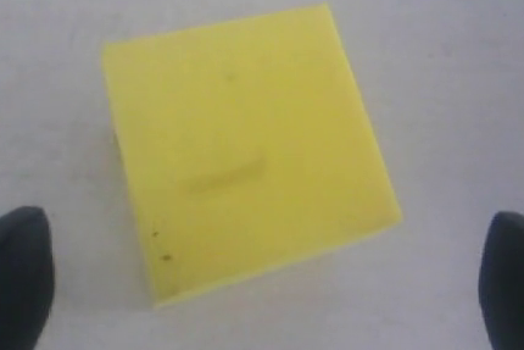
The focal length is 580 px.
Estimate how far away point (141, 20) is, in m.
0.213
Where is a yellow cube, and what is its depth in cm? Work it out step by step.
Location: (252, 159)
Endpoints: (219, 23), (280, 266)
Size in the image = √((280 - 219)² + (266 - 23)²) = 251 px
True size ≈ 6.2 cm
Distance = focal length · true size / size in the image = 580 · 6.2 / 251 = 14.3 cm
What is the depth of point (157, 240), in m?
0.130
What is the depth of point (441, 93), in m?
0.224
